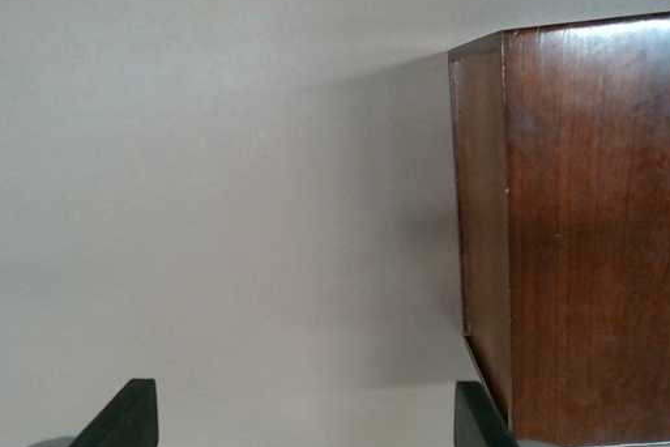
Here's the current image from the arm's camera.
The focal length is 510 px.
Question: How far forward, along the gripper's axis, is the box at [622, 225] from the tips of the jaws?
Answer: The along-axis distance from the fingertips to the box at [622, 225] works out to 21.9 cm.

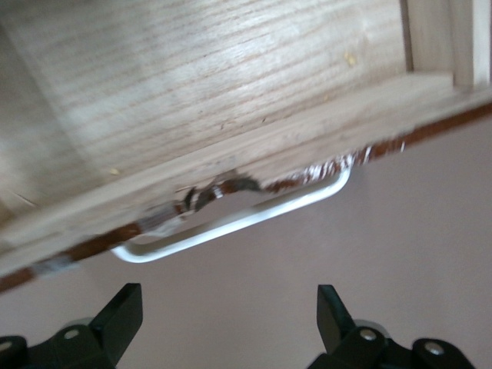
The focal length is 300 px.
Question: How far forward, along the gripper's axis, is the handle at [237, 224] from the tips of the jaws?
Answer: The along-axis distance from the fingertips to the handle at [237, 224] works out to 6.6 cm.

